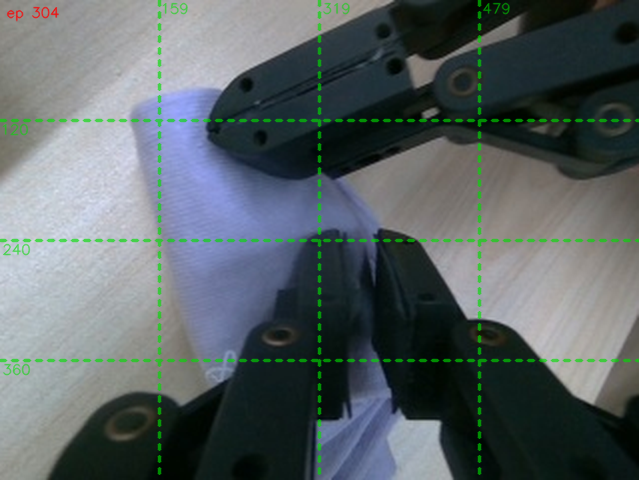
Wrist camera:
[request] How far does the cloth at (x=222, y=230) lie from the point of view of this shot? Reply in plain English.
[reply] I'd estimate 8.6 centimetres.
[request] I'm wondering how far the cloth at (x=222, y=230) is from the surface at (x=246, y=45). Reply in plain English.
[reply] Straight line: 6.9 centimetres.
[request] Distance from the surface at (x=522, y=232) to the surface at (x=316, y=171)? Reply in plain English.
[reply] The distance is about 10.1 centimetres.
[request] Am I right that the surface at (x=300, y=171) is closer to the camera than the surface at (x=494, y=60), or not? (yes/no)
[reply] no
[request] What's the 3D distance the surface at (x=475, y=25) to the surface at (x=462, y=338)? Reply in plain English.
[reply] Around 6.2 centimetres, point to point.
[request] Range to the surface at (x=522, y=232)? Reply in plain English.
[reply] Roughly 15.7 centimetres from the viewpoint.
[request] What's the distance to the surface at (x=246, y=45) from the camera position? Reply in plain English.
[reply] 12.7 centimetres or so.
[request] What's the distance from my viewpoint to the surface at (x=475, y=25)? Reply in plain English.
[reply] 8.6 centimetres.
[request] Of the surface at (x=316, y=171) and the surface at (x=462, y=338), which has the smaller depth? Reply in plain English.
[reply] It's the surface at (x=462, y=338).
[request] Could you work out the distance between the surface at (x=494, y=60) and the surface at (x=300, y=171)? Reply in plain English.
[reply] 4.1 centimetres or so.
